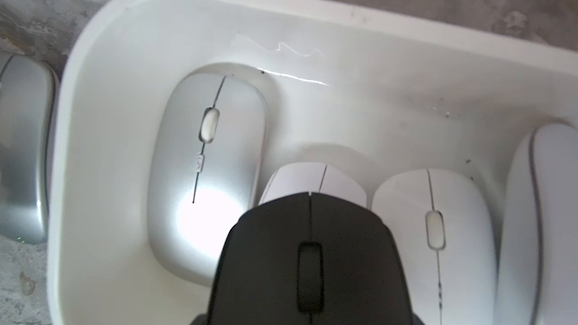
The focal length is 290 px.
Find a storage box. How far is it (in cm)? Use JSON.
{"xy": [57, 193], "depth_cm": 11.7}
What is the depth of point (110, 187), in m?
0.136
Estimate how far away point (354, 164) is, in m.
0.157
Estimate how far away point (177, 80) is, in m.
0.151
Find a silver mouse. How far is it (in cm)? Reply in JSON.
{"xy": [208, 169], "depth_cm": 14.9}
